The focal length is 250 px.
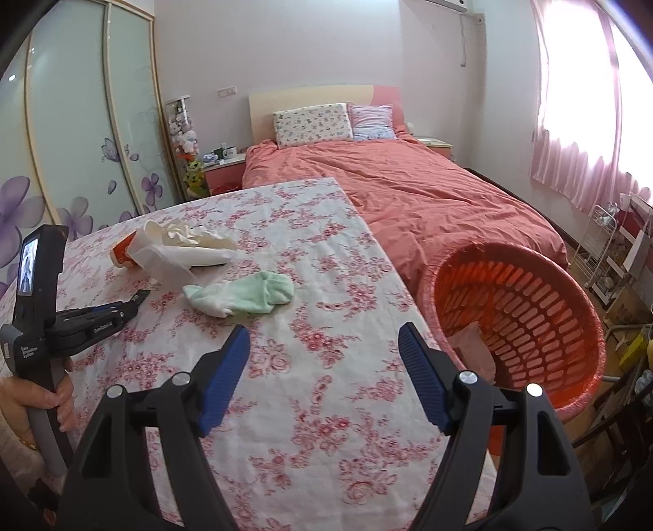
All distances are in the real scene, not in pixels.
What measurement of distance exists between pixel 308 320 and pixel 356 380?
2.81 inches

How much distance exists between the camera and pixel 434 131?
7.753ft

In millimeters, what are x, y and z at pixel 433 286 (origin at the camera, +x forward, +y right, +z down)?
(256, 118, 21)

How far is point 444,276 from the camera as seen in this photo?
0.303m

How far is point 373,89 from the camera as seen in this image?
77.00 inches

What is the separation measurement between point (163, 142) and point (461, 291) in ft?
8.527

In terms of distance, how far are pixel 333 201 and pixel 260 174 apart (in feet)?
3.820

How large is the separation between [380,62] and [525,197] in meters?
2.022

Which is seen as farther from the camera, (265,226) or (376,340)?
(265,226)

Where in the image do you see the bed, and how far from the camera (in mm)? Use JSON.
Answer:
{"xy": [429, 191], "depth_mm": 1087}

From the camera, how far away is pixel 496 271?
327 millimetres

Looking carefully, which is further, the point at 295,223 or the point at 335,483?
the point at 295,223

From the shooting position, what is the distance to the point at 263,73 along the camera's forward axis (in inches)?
69.10

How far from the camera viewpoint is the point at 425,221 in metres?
0.814

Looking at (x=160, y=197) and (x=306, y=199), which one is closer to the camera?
(x=306, y=199)

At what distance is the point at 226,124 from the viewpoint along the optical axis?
6.475 ft

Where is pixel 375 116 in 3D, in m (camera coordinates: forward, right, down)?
(2.010, 0.471, -1.406)

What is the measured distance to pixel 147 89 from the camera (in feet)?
4.482

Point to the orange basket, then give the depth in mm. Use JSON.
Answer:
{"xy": [530, 310], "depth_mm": 307}
